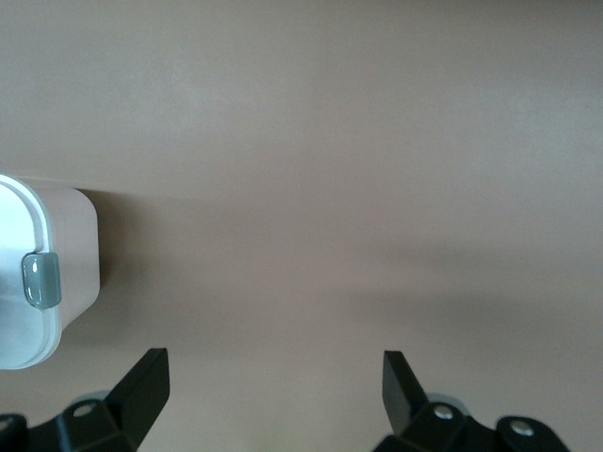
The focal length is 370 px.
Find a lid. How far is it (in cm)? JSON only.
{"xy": [30, 278], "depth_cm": 39.6}
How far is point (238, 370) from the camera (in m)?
0.60
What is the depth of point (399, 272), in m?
0.56
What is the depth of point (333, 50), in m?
0.50
